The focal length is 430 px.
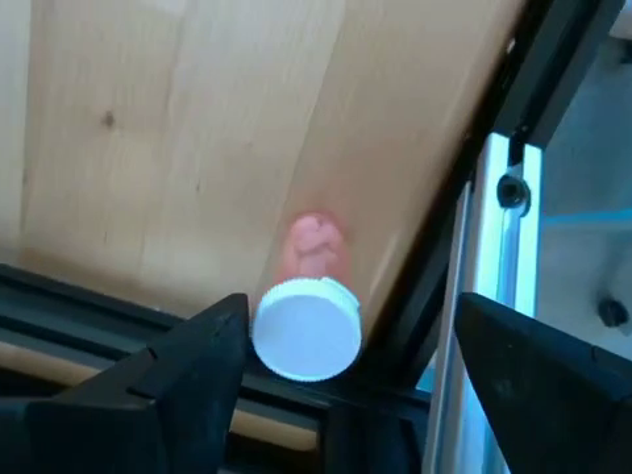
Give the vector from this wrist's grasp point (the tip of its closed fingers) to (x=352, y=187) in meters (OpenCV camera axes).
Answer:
(0.005, -0.038, 0.044)

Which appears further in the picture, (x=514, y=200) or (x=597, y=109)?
(x=597, y=109)

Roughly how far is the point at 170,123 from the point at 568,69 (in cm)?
12.9

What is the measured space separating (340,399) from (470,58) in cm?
13.1

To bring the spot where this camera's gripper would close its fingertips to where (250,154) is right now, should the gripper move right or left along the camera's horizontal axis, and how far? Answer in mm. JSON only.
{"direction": "left", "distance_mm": 31}

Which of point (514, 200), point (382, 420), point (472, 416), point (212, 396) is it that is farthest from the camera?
point (382, 420)

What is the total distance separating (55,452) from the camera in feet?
0.129

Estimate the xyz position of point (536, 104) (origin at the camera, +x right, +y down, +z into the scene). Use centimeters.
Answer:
(7.0, -4.2, 13.6)

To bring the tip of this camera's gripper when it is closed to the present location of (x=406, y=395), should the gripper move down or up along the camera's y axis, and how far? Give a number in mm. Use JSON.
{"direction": "down", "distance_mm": 44}

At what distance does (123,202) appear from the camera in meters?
0.159

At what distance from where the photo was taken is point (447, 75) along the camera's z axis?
137 millimetres

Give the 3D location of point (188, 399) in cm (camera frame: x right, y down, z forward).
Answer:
(-2.1, 2.7, 6.9)

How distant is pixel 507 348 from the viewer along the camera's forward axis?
0.254 feet

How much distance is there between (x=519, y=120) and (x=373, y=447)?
0.122 metres

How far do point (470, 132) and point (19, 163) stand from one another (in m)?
0.162

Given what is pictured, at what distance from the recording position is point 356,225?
159 millimetres

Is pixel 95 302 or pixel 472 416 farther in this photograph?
pixel 95 302

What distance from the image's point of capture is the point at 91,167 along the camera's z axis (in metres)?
0.154

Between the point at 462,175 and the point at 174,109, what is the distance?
10.2 cm

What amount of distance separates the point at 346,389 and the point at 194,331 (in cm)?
10.9

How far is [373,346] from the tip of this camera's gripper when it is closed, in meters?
0.078

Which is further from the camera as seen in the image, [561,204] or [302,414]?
[561,204]

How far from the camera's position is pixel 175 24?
134 millimetres

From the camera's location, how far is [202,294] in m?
0.174

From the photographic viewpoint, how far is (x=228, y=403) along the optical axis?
0.090 metres

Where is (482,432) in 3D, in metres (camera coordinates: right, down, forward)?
(0.041, 0.048, 0.104)

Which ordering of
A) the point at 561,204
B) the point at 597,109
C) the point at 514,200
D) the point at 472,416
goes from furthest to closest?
the point at 561,204
the point at 597,109
the point at 514,200
the point at 472,416
